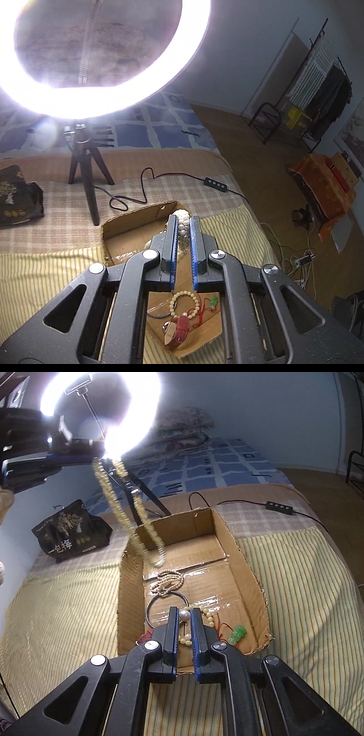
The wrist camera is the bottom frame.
Query: Distance of the cardboard box @ [247, 568] from the lens? Give it in centimetres.
Result: 20.9
Query: Which of the two, pixel [112, 601] or the yellow striped cloth @ [306, 595], is further from the camera?
Result: pixel [112, 601]
Query: How much extra distance from the camera does pixel [265, 632] have compared with pixel [162, 640]? Give it in centimetres.
Result: 7.3
Query: Which is farther from the spot the photo was taken from, pixel [274, 623] or pixel [220, 563]?
Result: pixel [220, 563]
